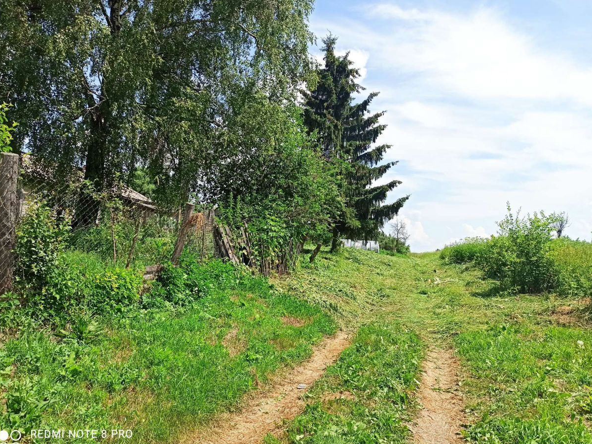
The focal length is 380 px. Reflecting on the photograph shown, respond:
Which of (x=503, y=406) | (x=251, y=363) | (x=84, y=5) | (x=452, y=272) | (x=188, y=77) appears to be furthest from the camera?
(x=452, y=272)

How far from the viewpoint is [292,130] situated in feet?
48.4

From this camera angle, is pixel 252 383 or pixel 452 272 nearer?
pixel 252 383

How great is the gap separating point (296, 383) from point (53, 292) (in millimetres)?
3742

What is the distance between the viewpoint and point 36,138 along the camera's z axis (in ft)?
41.9

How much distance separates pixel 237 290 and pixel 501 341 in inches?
219

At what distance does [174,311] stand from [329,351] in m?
3.04

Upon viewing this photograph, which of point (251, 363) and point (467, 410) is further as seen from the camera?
point (251, 363)

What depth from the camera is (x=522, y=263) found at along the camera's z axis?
1263 cm

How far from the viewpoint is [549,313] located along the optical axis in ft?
30.9

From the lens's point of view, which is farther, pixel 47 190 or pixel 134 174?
pixel 134 174

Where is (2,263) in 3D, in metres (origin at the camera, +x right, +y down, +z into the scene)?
(-3.90, 0.55, 4.95)

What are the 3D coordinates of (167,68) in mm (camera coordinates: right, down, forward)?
(-5277, -6289, 15357)

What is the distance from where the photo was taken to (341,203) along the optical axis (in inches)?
681

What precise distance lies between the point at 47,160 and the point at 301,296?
1027 centimetres

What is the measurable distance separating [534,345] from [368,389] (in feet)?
12.7

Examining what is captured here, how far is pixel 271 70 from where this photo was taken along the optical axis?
1555 cm

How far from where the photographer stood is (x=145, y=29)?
43.0 feet

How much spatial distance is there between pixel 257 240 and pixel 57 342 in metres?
6.59

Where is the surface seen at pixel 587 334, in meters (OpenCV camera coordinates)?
(5.88, 2.26, 7.60)

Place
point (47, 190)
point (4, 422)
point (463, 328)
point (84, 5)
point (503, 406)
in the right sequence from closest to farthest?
point (4, 422), point (503, 406), point (47, 190), point (463, 328), point (84, 5)

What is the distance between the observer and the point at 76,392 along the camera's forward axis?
3.96m

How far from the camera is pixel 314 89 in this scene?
17.6 meters
